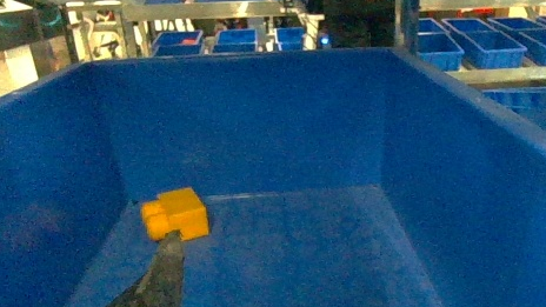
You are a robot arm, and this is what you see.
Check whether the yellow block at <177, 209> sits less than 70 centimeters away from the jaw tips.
yes
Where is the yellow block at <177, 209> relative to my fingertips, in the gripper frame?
16.6 centimeters to the left / 20.3 centimeters down / 33.2 centimeters forward
